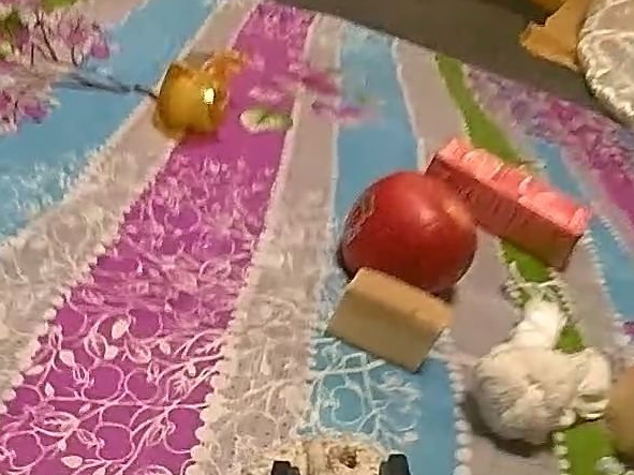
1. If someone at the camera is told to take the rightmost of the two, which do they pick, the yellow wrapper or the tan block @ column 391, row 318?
the tan block
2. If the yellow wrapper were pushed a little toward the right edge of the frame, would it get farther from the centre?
no
